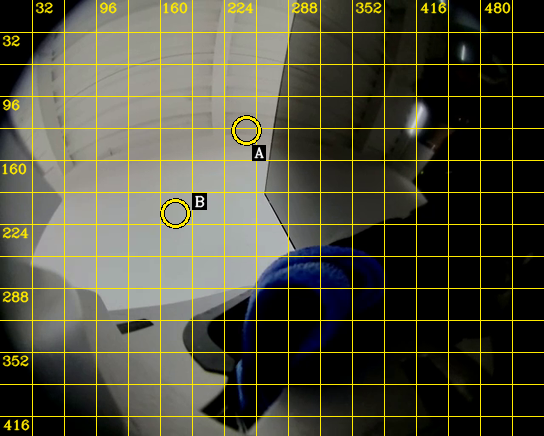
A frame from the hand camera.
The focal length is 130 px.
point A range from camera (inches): 34.9
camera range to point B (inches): 10.3
